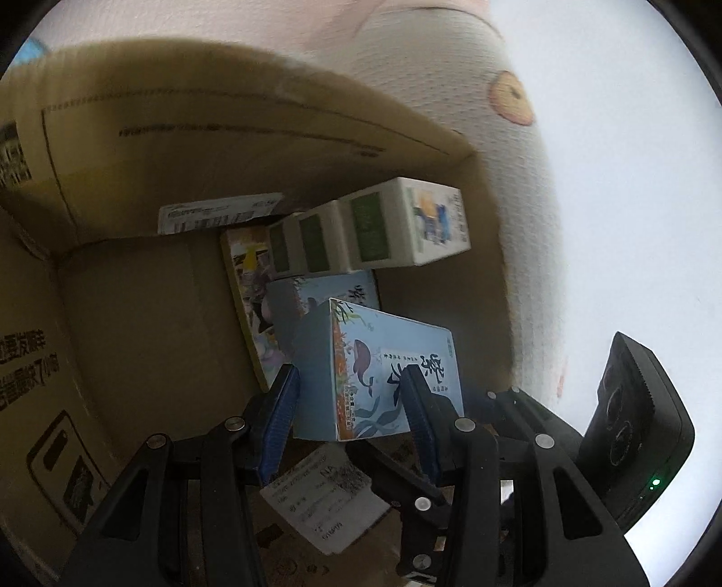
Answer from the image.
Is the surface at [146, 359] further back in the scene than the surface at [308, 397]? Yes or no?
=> Yes.
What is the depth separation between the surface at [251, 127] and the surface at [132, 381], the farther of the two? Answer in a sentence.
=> How much farther the surface at [132, 381] is than the surface at [251, 127] from the camera: 70 mm.
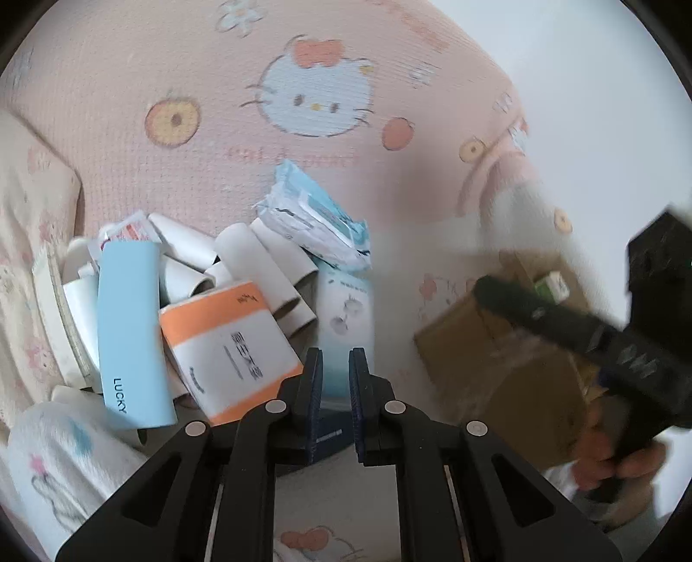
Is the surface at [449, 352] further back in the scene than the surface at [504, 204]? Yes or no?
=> No.
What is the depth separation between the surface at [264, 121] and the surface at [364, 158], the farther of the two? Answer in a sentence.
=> How much farther the surface at [364, 158] is than the surface at [264, 121] from the camera: 117 mm.
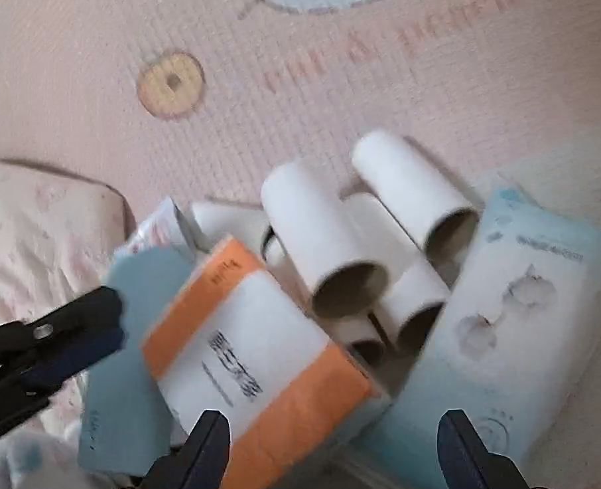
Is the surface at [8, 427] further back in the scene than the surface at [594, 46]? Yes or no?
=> No.
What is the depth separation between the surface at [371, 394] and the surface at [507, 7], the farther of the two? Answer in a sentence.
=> How much farther the surface at [507, 7] is than the surface at [371, 394] from the camera: 35 mm.
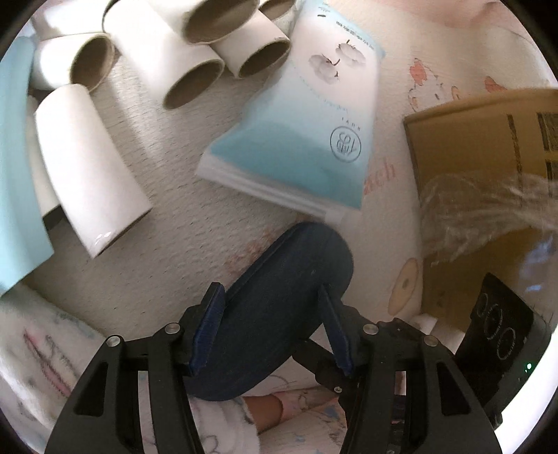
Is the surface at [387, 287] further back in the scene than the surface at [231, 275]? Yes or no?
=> Yes.
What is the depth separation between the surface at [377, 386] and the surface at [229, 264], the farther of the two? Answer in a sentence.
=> How much farther the surface at [229, 264] is than the surface at [377, 386] from the camera: 95 mm.
